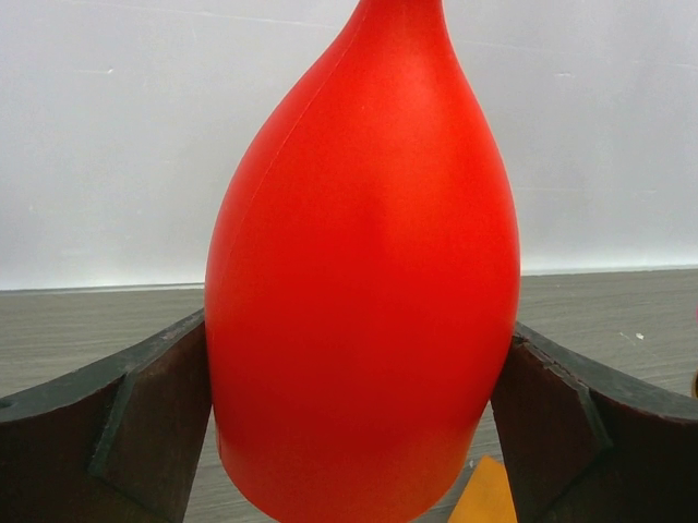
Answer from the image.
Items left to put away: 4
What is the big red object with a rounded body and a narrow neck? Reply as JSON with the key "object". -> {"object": "toy bowling pin"}
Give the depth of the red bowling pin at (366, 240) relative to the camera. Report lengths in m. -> around 0.083 metres
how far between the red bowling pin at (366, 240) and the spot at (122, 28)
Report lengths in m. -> around 0.348 metres
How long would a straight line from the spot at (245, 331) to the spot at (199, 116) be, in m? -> around 0.335 metres
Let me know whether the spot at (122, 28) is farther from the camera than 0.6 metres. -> nope
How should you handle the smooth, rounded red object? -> Hold it evenly on both sides of its wide body, firmly enough that it doesn't slip.
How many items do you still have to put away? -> I still have 4 items to put away.
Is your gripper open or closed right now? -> Partly open, around a red object
